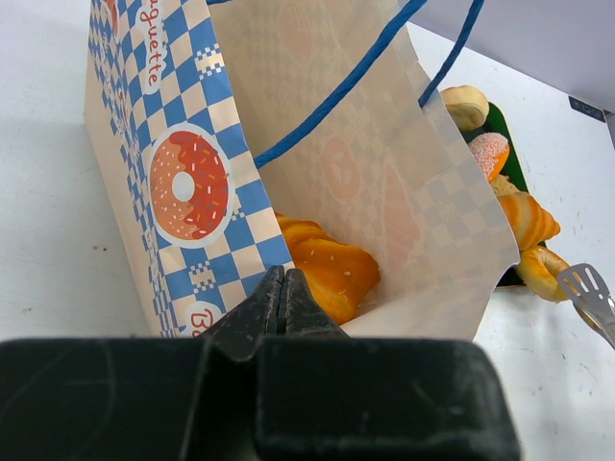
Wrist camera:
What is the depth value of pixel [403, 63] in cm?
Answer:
Roughly 20.0 centimeters from the viewpoint.
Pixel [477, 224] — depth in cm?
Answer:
It's 18.5 centimeters away.
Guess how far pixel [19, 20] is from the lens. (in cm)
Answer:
Depth: 40.5 centimeters.
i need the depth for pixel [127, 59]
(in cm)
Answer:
About 18.7 centimeters from the camera.
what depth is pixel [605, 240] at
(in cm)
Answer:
Roughly 67.4 centimeters.
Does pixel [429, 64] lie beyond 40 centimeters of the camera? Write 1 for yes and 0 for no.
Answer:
1
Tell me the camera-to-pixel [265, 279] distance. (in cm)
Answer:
Approximately 12.7 centimeters.
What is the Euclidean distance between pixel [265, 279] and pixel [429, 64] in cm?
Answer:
About 64.6 centimeters.
